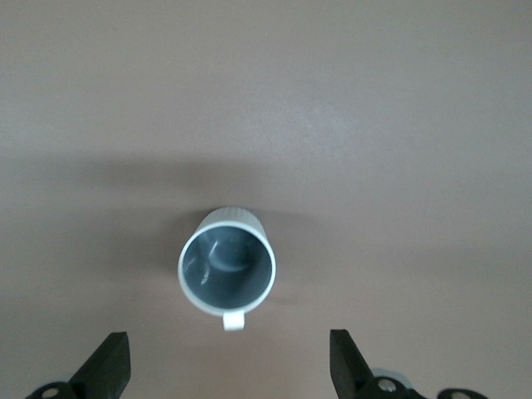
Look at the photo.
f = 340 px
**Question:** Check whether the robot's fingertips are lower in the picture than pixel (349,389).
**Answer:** no

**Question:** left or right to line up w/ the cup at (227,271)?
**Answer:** left

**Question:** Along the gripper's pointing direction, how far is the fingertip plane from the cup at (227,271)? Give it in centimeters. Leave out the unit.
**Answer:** 21.1

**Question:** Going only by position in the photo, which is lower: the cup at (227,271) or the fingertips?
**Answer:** the fingertips

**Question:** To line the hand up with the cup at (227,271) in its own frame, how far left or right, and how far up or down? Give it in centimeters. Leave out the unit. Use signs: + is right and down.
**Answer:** (-1.4, 3.0)

